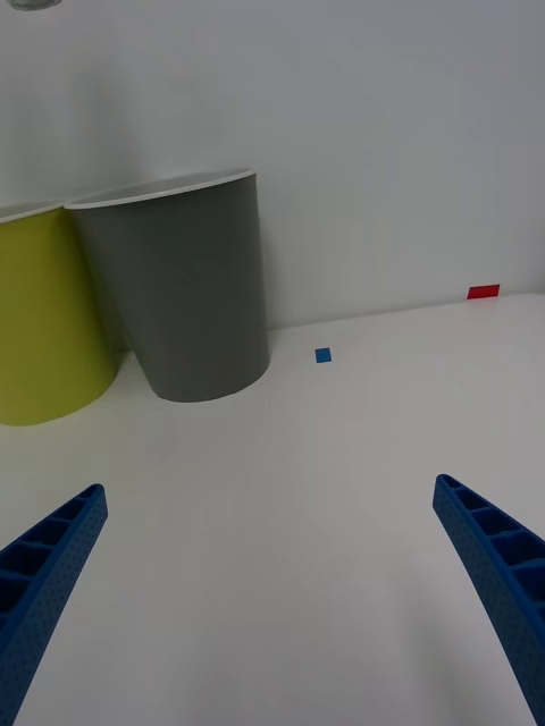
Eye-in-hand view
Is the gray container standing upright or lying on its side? Standing upright
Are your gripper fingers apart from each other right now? Yes, they're apart.
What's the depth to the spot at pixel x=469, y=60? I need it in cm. ~48.5 centimeters
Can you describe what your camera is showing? Two tapered containers, one yellow-green and one gray, stand on a white surface by a white wall, with a small blue square and a red mark to their right and my blue gripper fingers in the foreground.
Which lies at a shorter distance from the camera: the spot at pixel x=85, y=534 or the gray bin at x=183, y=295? the spot at pixel x=85, y=534
